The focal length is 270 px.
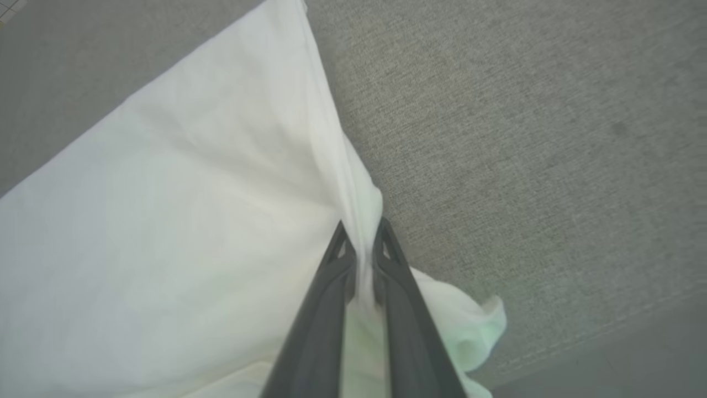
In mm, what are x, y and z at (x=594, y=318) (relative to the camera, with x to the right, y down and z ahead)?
(89, 44, 96)

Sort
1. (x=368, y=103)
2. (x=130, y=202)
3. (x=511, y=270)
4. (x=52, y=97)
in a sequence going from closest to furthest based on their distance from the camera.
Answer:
(x=511, y=270)
(x=368, y=103)
(x=130, y=202)
(x=52, y=97)

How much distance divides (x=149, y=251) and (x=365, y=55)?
15.1cm

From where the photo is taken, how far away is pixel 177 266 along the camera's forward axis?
139mm

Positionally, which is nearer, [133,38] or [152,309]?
[152,309]

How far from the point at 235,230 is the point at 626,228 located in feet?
0.530

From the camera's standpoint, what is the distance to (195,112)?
0.448ft

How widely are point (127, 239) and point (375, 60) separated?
0.534ft

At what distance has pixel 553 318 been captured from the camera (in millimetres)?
100

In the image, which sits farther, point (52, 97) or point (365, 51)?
point (52, 97)

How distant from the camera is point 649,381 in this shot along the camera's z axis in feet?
0.293

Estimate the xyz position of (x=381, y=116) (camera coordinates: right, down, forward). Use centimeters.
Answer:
(1.3, -3.8, 12.3)

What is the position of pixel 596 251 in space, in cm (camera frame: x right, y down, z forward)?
(9.0, 1.9, 9.8)

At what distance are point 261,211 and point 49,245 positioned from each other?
151 millimetres

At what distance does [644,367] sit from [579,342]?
0.075 ft

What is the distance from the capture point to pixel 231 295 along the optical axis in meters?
0.132

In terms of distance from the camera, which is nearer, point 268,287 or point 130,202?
point 268,287

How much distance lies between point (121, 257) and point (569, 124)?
22.8cm

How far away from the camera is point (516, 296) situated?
4.07 inches

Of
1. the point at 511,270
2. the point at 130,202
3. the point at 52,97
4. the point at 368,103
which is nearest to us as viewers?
the point at 511,270

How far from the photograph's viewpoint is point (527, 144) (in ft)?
0.354

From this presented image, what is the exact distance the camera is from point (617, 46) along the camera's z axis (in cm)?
10.2

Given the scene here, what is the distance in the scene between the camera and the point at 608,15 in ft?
0.344
